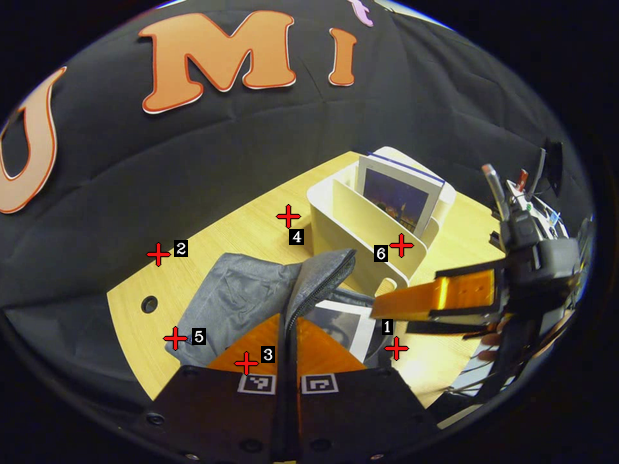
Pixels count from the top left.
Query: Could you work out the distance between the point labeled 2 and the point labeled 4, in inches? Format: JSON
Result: {"answer_in": 16.0}
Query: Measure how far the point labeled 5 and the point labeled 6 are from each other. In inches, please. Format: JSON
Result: {"answer_in": 20.1}
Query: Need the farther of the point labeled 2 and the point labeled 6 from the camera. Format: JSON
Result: {"answer": "point labeled 2"}
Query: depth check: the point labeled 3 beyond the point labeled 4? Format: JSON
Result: {"answer": false}
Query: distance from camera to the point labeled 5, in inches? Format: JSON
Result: {"answer_in": 11.9}
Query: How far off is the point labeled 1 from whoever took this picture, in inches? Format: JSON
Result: {"answer_in": 12.5}
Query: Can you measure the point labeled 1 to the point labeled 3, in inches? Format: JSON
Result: {"answer_in": 14.6}
